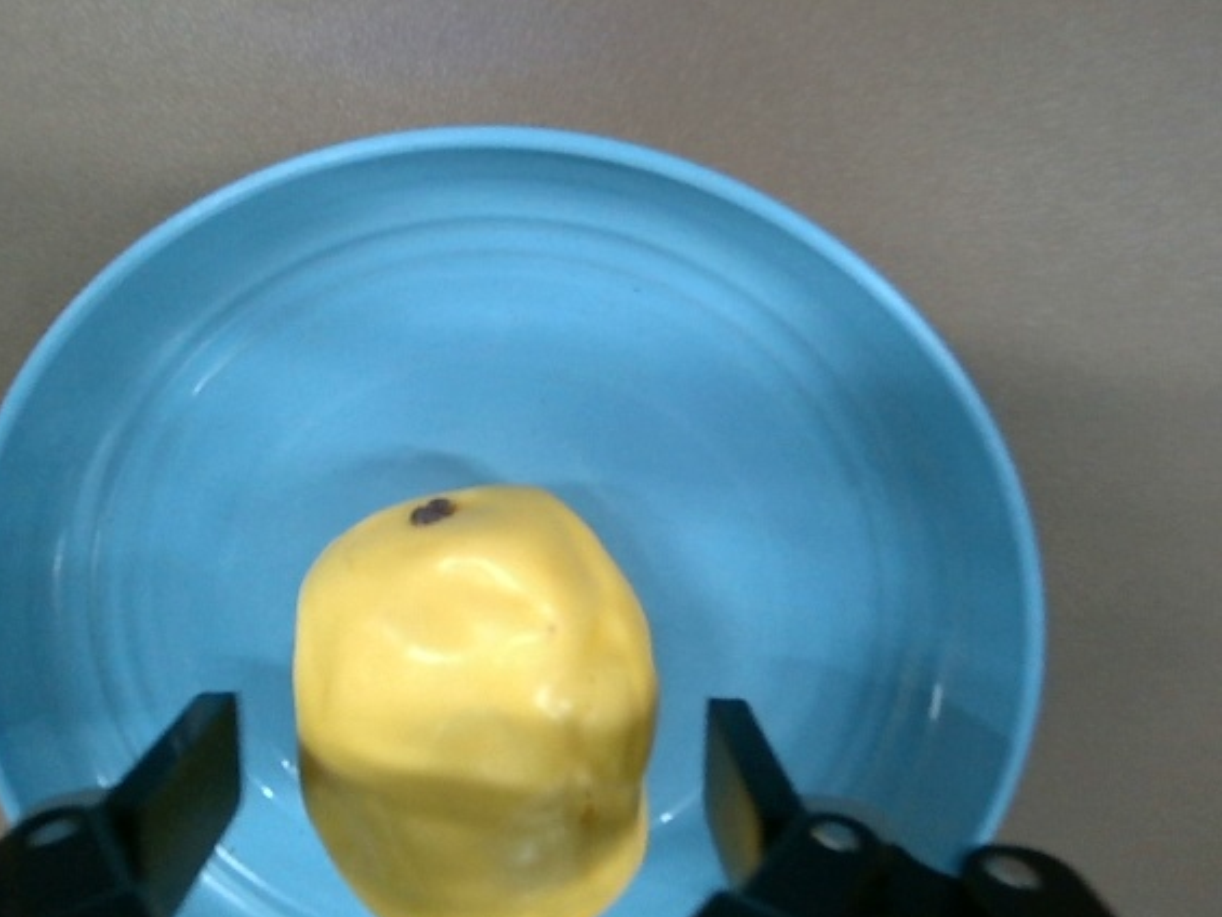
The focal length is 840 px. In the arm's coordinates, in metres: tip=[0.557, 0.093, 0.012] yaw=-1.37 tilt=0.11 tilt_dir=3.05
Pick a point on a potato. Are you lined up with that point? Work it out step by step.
Potato: at (476, 708)
Spot straight below the gripper: (480, 721)
Offset right in the image ≈ 0.004 m
Offset up in the image ≈ 0.023 m
Image right, in the arm's axes = (cos(yaw), sin(yaw)) = (cos(-1.37), sin(-1.37)) = (0.199, -0.980)
Image up, in the arm's axes = (-sin(yaw), cos(yaw)) = (0.980, 0.199)
Move = offset right × image right + offset up × image up = 0.004 × (0.199, -0.980) + 0.023 × (0.980, 0.199) = (0.023, 0.001) m
New position = tip + move = (0.557, 0.093) + (0.023, 0.001) = (0.580, 0.094) m
Length of the move = √(0.023² + 0.001²) = 0.023 m
Lined up (within 0.02 m)? 0.023 ≥ 0.02, so no
